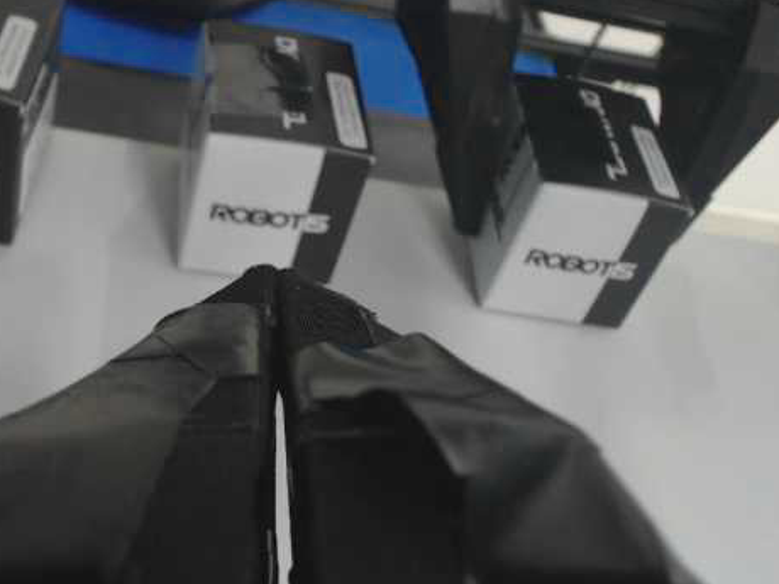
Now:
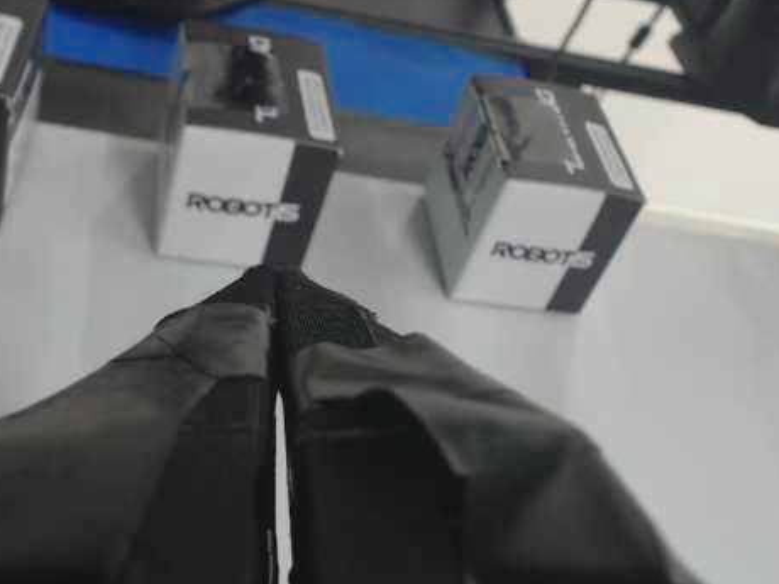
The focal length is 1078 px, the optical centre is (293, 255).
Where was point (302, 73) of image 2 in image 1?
[331, 76]
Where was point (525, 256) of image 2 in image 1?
[562, 265]
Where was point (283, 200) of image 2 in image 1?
[312, 211]
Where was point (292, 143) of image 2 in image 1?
[321, 150]
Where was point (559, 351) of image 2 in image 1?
[602, 368]
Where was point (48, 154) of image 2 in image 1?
[65, 162]
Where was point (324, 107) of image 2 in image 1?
[355, 112]
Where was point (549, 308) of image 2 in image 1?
[587, 321]
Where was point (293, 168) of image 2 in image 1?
[323, 177]
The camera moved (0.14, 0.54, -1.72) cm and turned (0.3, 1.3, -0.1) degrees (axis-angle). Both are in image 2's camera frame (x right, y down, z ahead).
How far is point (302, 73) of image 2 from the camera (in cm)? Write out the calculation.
In image 1: (331, 76)
Lens distortion: small
With the camera's turn undone = (331, 76) rotated by (-0.3, -1.3, 0.1) degrees = (307, 82)
Shift in y = 82 - 73 = 9 px, too small to triangulate
Estimated depth ~ 34.8 cm
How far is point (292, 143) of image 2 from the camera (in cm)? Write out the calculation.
In image 1: (321, 150)
Lens distortion: small
With the camera's turn undone = (321, 150) rotated by (-0.3, -1.3, 0.1) degrees = (297, 156)
Shift in y = 156 - 143 = 13 px
Pixels from centre = 156 - 255 = -99 px
Depth = (focal length * move down - pixels from centre * move ahead) / shift = (1078 * 0.54 - (-99) * (-1.72)) / 13 = (582.12 - 170.28) / 13 = 411.84 / 13 = 31.7 cm
